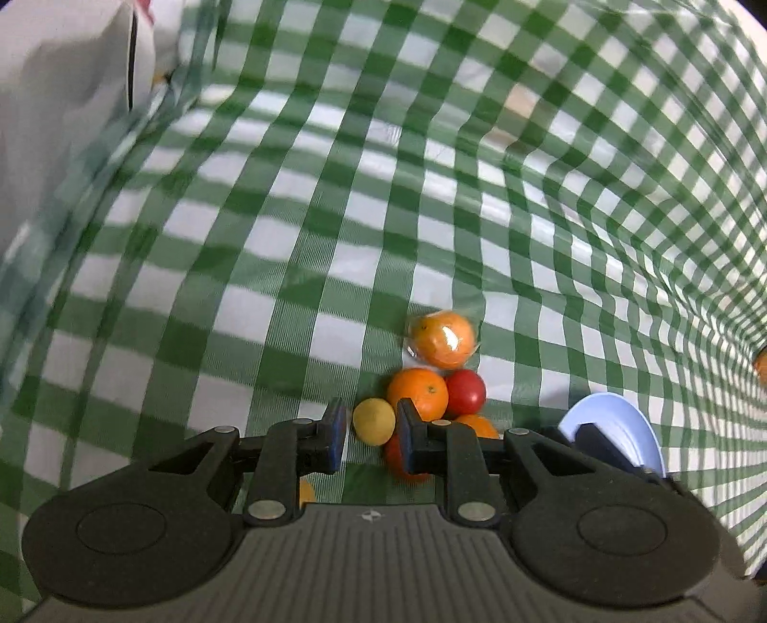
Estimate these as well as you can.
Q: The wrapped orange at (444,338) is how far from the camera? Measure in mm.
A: The wrapped orange at (444,338) sits about 218 mm away.
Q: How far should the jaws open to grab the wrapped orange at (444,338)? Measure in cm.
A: roughly 4.2 cm
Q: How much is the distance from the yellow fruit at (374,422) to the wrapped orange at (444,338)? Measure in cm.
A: Around 6.7 cm, point to point.
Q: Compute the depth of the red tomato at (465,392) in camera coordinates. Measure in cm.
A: Roughly 22.1 cm from the viewpoint.
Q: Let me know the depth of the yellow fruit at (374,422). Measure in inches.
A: The yellow fruit at (374,422) sits about 7.6 in away.
